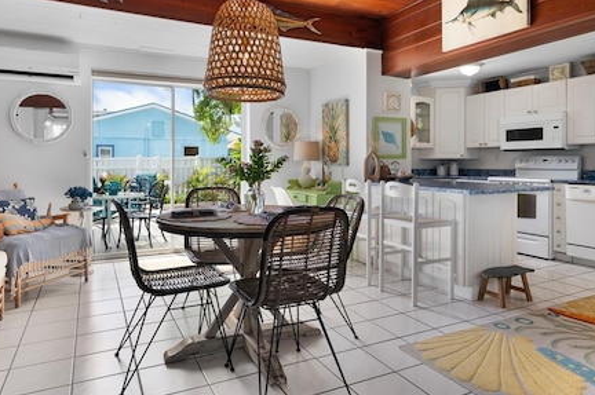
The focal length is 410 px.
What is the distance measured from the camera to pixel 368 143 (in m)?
4.59

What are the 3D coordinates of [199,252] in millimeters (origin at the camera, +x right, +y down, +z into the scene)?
(-679, 377, 2842)

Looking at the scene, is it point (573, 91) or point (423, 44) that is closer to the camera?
point (423, 44)

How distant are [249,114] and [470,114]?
324 cm

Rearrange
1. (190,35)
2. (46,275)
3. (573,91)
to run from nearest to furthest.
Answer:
(46,275) < (190,35) < (573,91)

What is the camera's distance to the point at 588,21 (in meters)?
2.91

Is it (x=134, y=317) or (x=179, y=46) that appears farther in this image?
(x=179, y=46)

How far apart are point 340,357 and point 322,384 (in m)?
0.31

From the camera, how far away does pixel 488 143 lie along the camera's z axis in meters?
5.88

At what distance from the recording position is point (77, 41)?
4487 millimetres

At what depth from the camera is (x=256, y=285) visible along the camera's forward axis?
7.00 feet

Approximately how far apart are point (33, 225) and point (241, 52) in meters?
2.62

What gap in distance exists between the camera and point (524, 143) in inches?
211

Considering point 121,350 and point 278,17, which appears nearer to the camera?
point 121,350

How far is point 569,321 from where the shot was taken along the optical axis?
116 inches

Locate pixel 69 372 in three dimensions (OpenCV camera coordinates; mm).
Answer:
(-1222, 936, 2211)

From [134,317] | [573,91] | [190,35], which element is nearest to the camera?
[134,317]

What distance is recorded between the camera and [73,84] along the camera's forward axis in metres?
4.46

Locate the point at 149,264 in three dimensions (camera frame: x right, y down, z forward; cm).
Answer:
(-162, 74, 451)

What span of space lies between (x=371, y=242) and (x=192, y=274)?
77.8 inches

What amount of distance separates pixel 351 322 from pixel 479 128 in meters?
4.24

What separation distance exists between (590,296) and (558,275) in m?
0.70

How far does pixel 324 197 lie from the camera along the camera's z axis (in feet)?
15.6
